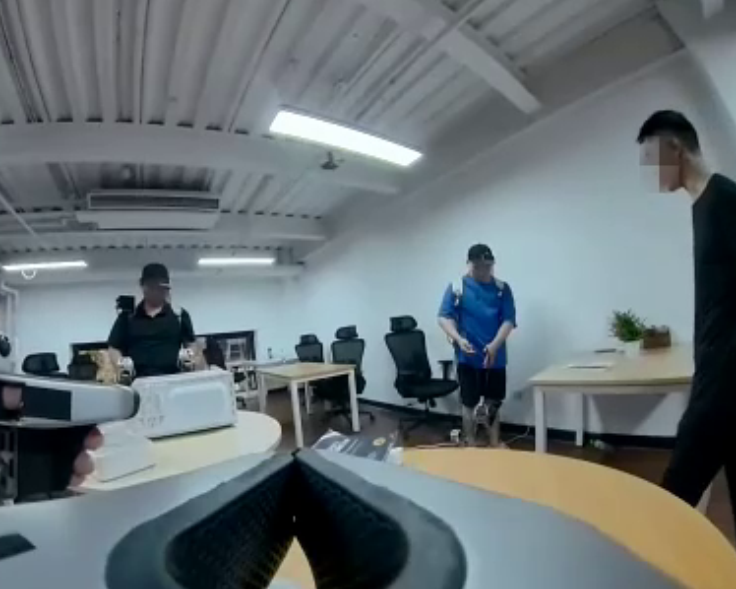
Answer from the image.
Going straight from the surface at (x=540, y=389) to the surface at (x=329, y=52) covers 8 ft.
The camera sees the surface at (x=502, y=83) at a depth of 6 ft.
The 3D distance between the surface at (x=32, y=345) and the surface at (x=158, y=402) comes to 15 ft.
As far as I can tell, the surface at (x=32, y=345) is 9 ft from the camera.
The camera sees the surface at (x=443, y=318) at a depth of 7 ft.
The surface at (x=30, y=294) is more remote from the camera than the surface at (x=158, y=402) by 6 ft.
From where the picture was taken, the surface at (x=329, y=52) is about 6 ft away.
